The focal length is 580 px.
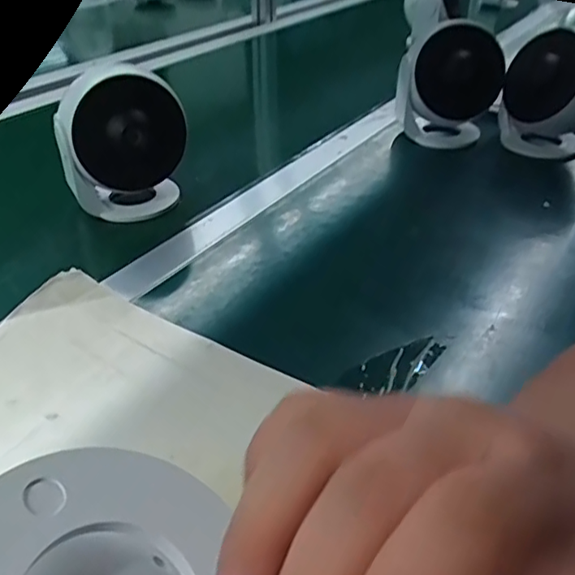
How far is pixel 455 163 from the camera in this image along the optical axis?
702 millimetres

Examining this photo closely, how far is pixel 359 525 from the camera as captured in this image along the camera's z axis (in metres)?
0.110

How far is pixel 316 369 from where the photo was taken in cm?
38.7

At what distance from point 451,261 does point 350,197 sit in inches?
5.42

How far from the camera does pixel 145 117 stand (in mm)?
523

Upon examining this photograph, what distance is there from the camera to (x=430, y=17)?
107.4 centimetres

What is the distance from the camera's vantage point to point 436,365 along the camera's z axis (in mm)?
395

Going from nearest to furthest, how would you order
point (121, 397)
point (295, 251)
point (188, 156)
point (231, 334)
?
point (121, 397), point (231, 334), point (295, 251), point (188, 156)

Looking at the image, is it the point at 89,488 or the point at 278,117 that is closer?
the point at 89,488

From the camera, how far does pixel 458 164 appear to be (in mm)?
702

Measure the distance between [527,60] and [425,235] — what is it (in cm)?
27.0

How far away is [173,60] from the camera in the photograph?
142.2cm

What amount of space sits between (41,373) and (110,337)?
2.00 inches

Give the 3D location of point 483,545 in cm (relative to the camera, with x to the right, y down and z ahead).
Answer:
(3.2, 4.2, 9.5)

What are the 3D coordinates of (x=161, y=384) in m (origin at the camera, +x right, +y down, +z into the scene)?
(-0.082, 0.063, 0.375)

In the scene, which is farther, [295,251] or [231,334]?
[295,251]

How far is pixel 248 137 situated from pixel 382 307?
1098 millimetres

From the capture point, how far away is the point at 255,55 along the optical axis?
134.3cm

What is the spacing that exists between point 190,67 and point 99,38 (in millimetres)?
429

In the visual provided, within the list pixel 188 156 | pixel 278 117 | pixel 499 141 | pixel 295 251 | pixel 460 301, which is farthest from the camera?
pixel 188 156

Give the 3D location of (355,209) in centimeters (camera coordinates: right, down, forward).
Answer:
(6.7, -7.6, 56.6)

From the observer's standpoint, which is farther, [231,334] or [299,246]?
[299,246]

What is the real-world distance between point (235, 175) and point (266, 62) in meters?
0.310
